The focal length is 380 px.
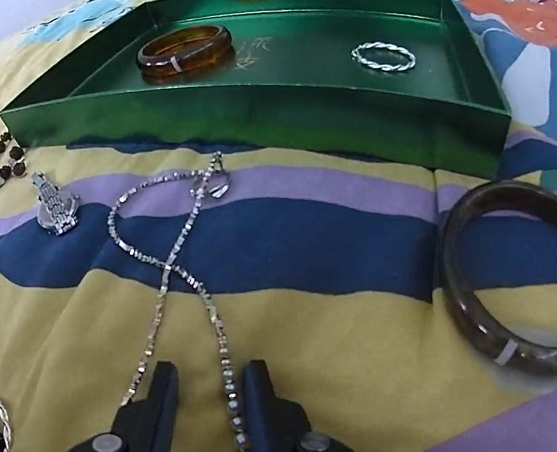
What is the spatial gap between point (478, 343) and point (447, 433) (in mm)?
28

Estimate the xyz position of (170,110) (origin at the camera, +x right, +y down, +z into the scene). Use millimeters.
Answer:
(-52, -59, 176)

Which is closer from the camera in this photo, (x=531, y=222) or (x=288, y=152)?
(x=531, y=222)

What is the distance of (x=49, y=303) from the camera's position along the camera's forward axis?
131 millimetres

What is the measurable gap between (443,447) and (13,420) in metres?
0.142

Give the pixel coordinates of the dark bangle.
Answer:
(527, 277)

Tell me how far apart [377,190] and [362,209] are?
0.49 inches

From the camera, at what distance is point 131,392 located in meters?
0.104

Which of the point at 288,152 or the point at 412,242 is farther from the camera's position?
the point at 288,152

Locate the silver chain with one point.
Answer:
(168,266)

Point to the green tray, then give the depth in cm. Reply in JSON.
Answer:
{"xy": [277, 117], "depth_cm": 16.3}

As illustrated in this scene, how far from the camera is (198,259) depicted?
138 millimetres

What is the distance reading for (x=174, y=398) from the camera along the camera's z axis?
9.6 centimetres

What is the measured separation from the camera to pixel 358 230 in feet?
0.448

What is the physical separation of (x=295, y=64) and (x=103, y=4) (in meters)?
0.577

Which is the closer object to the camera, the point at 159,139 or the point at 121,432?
the point at 121,432

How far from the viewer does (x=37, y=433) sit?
0.093 metres

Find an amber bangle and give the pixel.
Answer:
(185, 54)

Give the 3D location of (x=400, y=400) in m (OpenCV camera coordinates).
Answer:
(0.036, 0.047, 0.094)

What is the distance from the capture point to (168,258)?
0.459 ft

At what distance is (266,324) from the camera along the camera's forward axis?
11.6cm
